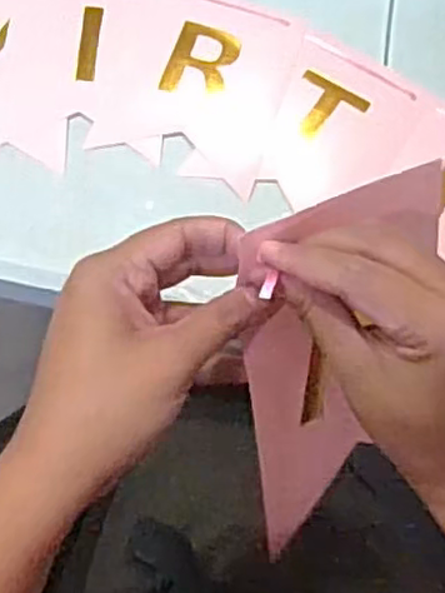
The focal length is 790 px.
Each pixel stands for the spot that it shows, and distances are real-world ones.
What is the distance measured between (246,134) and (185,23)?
10.5 centimetres

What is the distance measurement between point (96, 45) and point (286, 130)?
0.154m

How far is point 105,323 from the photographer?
0.302m

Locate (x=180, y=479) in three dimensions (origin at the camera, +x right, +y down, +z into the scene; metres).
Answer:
(-0.026, 0.111, 0.513)

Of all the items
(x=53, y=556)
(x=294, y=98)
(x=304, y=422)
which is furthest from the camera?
(x=294, y=98)

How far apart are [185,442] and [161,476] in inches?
0.99

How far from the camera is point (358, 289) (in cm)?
30.2

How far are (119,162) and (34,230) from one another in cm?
7.4

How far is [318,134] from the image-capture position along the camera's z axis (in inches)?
22.03

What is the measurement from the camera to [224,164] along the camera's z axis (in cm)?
54.3

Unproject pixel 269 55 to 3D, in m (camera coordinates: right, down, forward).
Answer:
(0.036, -0.179, 0.576)

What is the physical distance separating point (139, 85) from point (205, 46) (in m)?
0.061

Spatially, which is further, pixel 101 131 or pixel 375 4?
pixel 375 4

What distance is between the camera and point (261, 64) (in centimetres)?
57.4

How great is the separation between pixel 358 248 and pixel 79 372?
11.5 centimetres

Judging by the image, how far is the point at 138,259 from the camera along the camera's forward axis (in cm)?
31.5

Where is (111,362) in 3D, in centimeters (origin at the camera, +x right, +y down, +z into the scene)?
(-4.1, 2.4, 29.8)

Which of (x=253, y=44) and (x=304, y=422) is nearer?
(x=304, y=422)

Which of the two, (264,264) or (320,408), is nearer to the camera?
(264,264)

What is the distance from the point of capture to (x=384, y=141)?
1.843 feet

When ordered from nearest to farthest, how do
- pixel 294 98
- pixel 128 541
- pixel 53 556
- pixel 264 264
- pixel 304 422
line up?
pixel 53 556, pixel 264 264, pixel 304 422, pixel 128 541, pixel 294 98

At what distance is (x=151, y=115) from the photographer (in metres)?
0.549

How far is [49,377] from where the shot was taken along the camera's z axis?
29.9 cm
